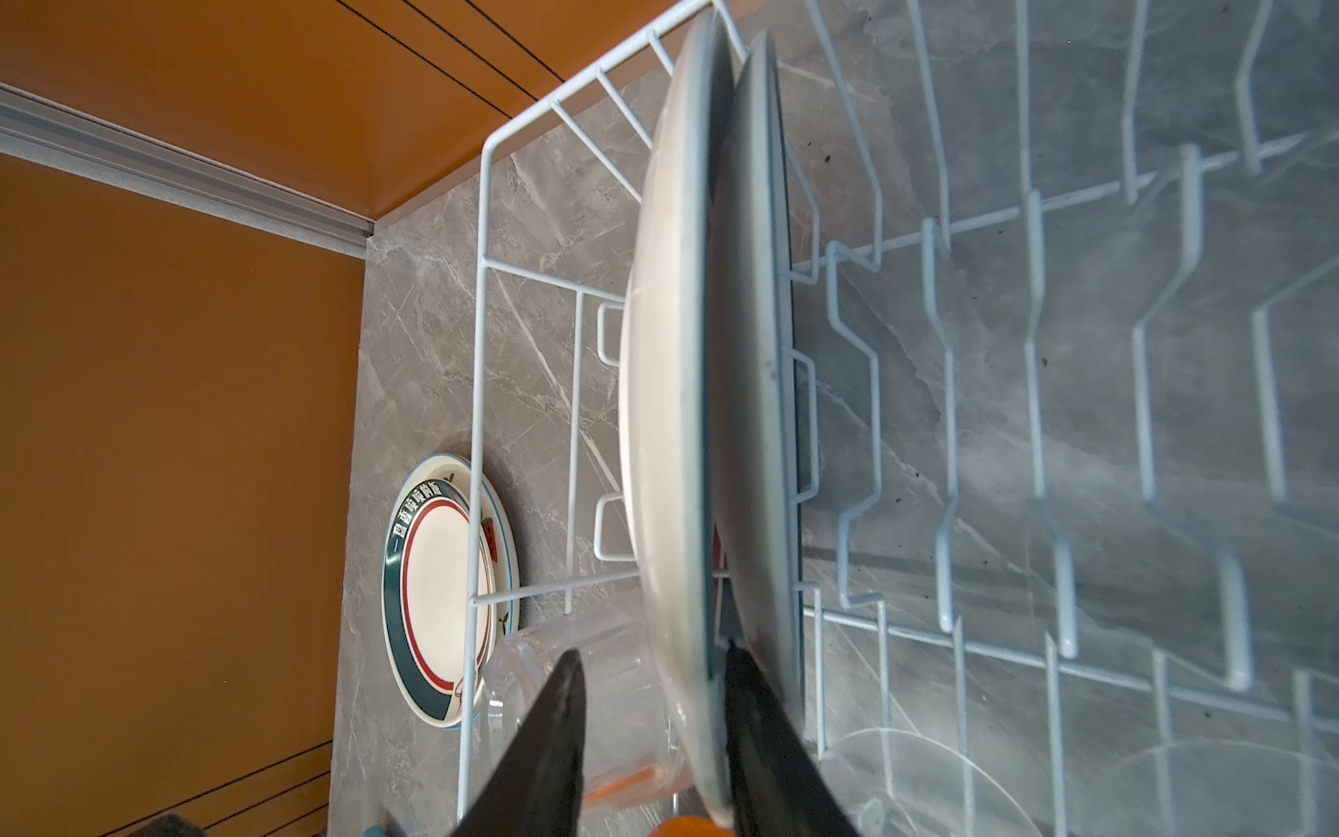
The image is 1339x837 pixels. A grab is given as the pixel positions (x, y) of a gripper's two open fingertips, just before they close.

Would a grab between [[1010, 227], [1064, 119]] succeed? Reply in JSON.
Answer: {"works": false, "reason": "slips"}

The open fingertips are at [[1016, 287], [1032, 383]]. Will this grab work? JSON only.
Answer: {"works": false, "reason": "misses"}

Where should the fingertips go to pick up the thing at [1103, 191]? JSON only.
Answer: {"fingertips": [[1047, 266], [1099, 154]]}

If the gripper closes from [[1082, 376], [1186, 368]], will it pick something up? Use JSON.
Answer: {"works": true}

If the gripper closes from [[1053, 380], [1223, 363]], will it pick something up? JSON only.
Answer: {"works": true}

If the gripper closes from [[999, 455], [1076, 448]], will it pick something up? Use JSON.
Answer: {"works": true}

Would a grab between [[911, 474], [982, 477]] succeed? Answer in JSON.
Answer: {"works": false, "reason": "misses"}

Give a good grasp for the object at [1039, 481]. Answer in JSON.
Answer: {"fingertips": [[994, 444], [1080, 443]]}

